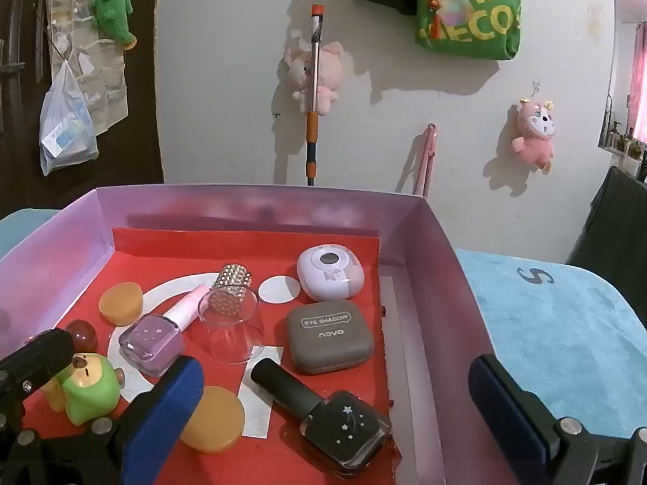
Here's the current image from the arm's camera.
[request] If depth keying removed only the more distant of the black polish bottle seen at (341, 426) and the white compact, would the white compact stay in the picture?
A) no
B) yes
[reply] A
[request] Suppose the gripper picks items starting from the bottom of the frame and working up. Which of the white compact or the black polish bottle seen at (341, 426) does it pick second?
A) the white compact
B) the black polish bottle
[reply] A
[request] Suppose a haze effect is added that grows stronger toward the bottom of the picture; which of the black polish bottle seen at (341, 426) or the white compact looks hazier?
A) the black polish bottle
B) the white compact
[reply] A
